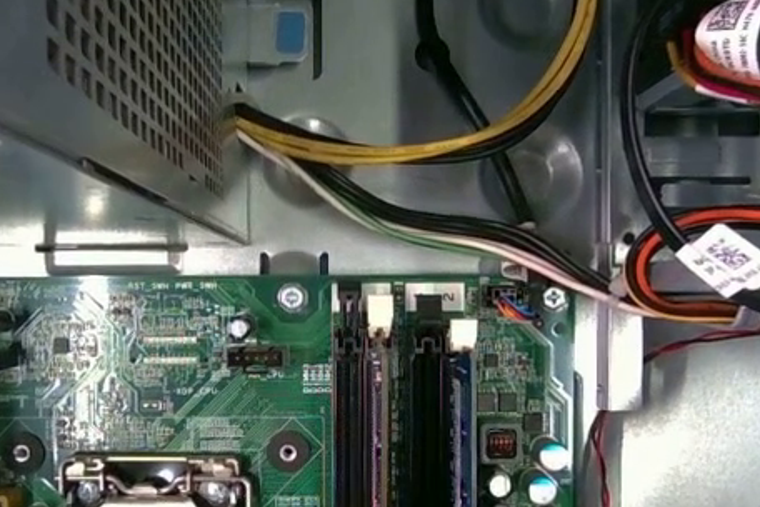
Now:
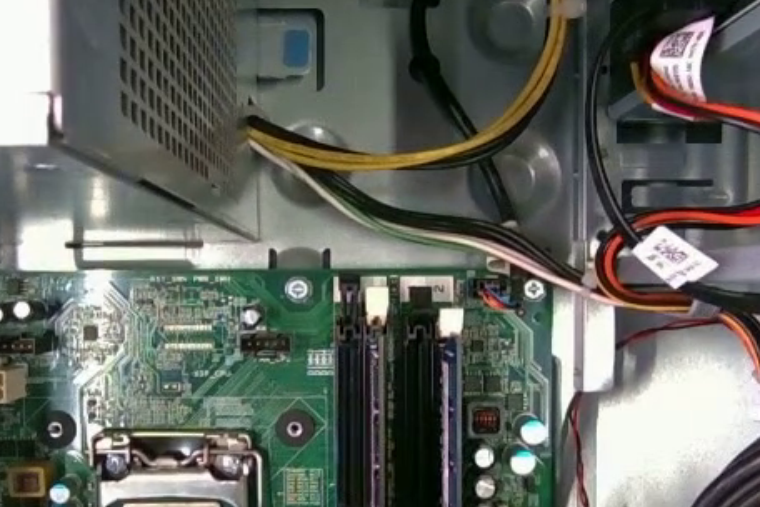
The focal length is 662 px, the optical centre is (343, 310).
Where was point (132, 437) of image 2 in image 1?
[107, 462]
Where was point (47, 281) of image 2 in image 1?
[14, 288]
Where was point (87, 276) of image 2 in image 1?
[58, 282]
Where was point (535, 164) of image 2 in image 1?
[554, 160]
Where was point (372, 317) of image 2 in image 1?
[375, 329]
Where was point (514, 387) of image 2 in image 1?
[532, 406]
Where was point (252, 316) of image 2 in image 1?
[241, 327]
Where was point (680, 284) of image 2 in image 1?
[734, 292]
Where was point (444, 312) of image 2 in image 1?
[455, 323]
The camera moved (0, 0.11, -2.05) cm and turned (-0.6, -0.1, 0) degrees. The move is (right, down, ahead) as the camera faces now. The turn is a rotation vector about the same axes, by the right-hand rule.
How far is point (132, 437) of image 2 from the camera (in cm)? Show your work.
Match in image 1: (107, 462)
Lens distortion: small
Corrected for the turn = (107, 462) rotated by (0.6, 0.1, 0) degrees = (109, 455)
Shift in x = 109 - 132 = -23 px
Pixels from centre = 109 - 343 = -234 px
Depth = (focal length · move right - pixels from centre · move ahead) / shift = (662 · 0 - (-234) · (-2.05)) / (-23) = (0 - 479.7) / (-23) = -479.7 / (-23) = 20.9 cm
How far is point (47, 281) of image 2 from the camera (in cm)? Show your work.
Match in image 1: (14, 288)
Lens distortion: small
Corrected for the turn = (14, 288) rotated by (0.6, 0.1, 0) degrees = (15, 281)
Shift in x = 15 - 47 = -32 px
Pixels from centre = 15 - 343 = -328 px
Depth = (focal length · move right - pixels from centre · move ahead) / shift = (662 · 0 - (-328) · (-2.05)) / (-32) = (0 - 672.4) / (-32) = -672.4 / (-32) = 21.0 cm
